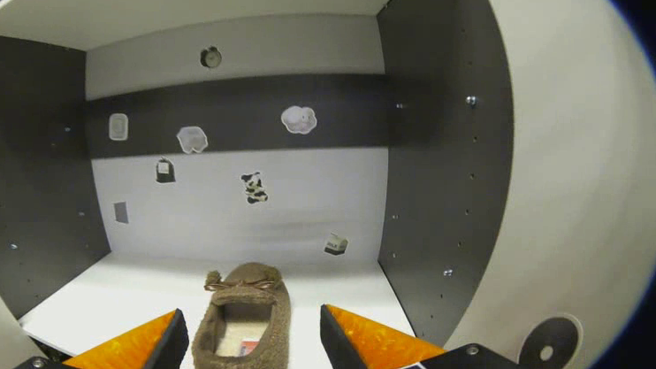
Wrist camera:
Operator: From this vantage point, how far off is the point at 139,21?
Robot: 10.1 inches
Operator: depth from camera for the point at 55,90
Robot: 9.5 inches
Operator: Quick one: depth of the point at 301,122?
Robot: 15.6 inches
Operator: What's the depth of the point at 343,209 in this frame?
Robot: 17.4 inches
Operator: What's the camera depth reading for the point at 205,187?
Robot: 15.8 inches
